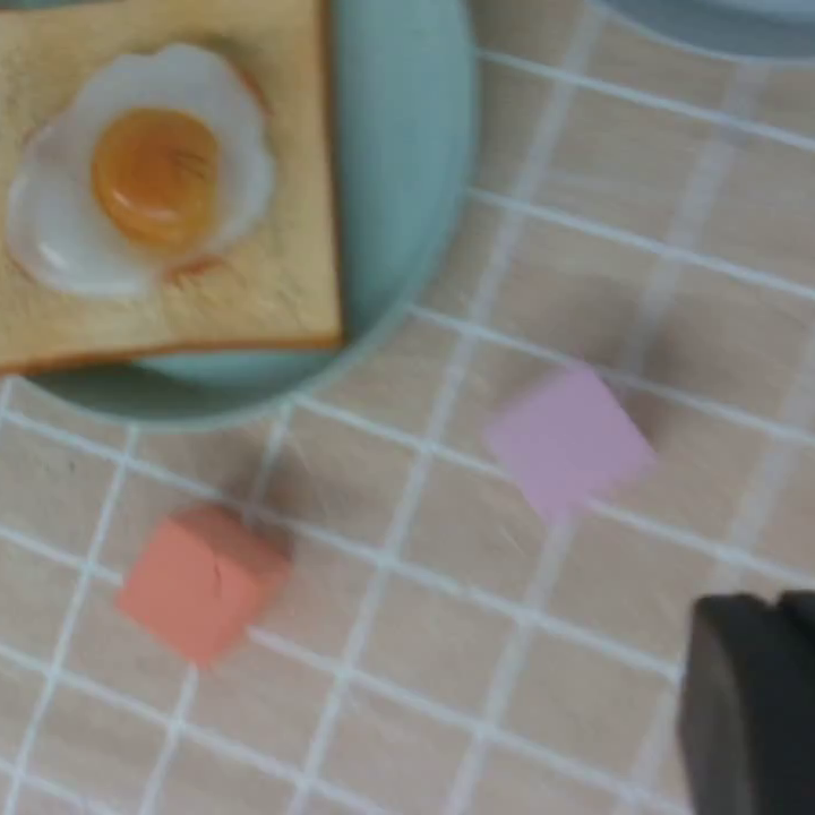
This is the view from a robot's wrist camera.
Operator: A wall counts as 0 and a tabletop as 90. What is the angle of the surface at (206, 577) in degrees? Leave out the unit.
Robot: 90
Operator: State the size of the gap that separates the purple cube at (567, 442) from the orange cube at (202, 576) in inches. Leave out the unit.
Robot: 3.0
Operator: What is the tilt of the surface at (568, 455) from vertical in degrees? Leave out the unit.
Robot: 88
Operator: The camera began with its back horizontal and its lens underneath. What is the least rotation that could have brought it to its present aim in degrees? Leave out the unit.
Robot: 11
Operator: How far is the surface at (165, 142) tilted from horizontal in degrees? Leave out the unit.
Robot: 16
